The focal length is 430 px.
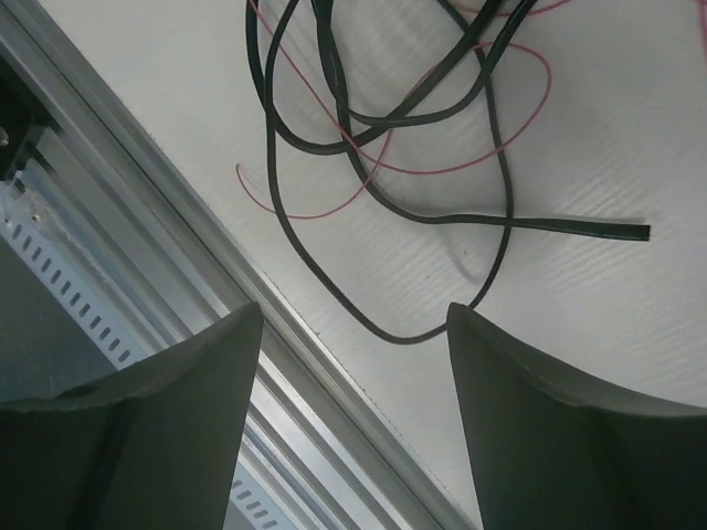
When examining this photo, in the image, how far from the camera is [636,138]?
17.7 cm

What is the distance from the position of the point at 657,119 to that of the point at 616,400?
5.94 inches

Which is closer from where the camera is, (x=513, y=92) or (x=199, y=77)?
(x=513, y=92)

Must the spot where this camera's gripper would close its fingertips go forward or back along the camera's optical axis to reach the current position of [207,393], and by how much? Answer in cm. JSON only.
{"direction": "back", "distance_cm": 4.9}

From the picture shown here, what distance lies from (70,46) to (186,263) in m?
0.145

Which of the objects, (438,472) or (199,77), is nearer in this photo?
(199,77)

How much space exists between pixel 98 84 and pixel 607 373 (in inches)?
12.87

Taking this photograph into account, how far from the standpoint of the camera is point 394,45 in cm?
19.5

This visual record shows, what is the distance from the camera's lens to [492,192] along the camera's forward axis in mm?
202

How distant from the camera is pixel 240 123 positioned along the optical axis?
234 mm

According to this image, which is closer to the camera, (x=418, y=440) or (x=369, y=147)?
(x=369, y=147)

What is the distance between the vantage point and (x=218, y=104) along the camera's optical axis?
0.234 m

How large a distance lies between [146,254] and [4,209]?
0.127 metres

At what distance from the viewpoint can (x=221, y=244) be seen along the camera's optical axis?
266 millimetres

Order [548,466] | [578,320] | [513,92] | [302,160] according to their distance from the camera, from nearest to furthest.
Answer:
[548,466] → [513,92] → [578,320] → [302,160]

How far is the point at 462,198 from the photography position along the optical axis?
20.8 centimetres

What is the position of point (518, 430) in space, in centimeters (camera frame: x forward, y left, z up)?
(8.8, -3.4, -3.3)

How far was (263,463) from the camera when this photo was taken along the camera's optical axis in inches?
12.27

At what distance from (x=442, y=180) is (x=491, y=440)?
0.134 metres

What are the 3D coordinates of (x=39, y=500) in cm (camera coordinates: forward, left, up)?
(5.3, 3.9, -2.9)

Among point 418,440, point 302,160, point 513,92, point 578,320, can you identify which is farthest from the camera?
point 418,440

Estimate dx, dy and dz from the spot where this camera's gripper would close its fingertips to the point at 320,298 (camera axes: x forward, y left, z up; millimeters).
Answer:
(103, 19, 1)

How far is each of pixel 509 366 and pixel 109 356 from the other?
331 mm

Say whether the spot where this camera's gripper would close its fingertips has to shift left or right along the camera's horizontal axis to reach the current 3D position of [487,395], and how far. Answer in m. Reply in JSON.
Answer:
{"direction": "right", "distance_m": 0.035}

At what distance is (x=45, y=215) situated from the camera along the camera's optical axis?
0.994 feet

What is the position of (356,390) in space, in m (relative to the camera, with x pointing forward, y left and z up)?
(0.266, -0.001, -0.074)

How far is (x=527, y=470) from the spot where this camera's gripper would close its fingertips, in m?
0.078
